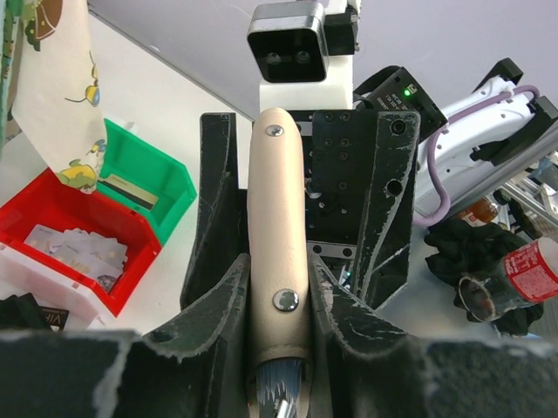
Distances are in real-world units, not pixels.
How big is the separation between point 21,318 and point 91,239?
13.1cm

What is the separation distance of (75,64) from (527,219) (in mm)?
1427

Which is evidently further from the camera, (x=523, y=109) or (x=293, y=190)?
(x=523, y=109)

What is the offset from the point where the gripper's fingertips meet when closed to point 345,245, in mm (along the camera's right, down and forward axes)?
(41, 3, 84)

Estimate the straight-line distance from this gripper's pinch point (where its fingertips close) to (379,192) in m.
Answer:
0.071

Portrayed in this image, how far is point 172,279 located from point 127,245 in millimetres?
83

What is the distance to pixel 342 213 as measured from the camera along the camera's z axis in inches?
9.10

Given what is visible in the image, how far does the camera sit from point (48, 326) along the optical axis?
45.3 centimetres

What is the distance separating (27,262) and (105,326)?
11.7cm

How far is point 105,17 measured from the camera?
2.926 ft

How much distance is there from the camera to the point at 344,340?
6.6 centimetres

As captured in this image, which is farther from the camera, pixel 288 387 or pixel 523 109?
pixel 523 109

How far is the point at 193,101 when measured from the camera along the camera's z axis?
2.661ft

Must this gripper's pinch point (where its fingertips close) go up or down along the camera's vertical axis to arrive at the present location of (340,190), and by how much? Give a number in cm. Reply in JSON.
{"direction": "up", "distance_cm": 3.0}

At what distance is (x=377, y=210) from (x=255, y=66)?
756mm

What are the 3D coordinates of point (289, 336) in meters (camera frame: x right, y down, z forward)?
(0.003, 0.035, 0.103)

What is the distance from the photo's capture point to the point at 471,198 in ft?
2.918

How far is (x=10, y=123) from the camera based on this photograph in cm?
41.1

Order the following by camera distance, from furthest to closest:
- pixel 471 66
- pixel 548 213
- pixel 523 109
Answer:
1. pixel 548 213
2. pixel 471 66
3. pixel 523 109

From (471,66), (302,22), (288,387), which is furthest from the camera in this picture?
(471,66)

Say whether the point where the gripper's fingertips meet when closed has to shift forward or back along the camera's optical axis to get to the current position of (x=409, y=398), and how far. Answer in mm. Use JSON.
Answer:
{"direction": "back", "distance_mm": 110}

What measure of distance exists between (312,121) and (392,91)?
0.085 m

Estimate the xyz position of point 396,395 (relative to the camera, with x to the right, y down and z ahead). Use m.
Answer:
(0.014, 0.022, 0.043)

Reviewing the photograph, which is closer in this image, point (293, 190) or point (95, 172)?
point (293, 190)

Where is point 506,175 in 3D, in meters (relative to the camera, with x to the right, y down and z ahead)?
(0.504, -0.074, 0.821)

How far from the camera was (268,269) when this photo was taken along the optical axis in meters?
0.110

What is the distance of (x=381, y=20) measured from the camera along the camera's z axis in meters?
0.711
